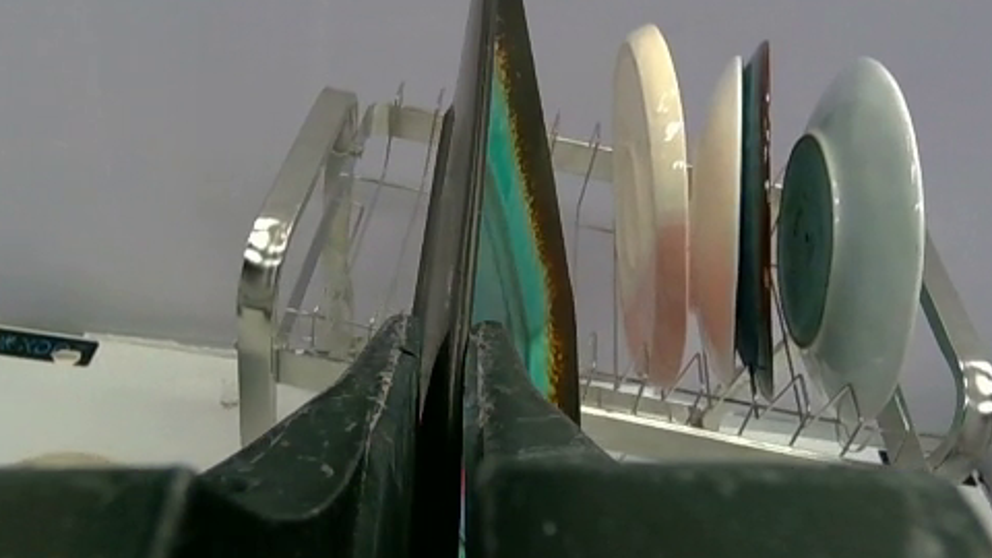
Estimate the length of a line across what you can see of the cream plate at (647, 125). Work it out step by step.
Actual span ≈ 18.8 cm
Edge pixels: (645, 25), (656, 383)
Span in the image = √((656 − 645)² + (383 − 25)²) = 358 px
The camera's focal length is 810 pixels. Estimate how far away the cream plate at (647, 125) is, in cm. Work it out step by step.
Depth = focal length × actual span ÷ span in the image = 810 × 18.8 ÷ 358 = 42.5 cm
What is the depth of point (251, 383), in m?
0.44
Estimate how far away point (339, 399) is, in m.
0.10
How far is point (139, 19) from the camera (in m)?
0.65
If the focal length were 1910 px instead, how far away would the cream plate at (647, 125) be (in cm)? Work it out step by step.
Depth = focal length × actual span ÷ span in the image = 1910 × 18.8 ÷ 358 = 100.3 cm
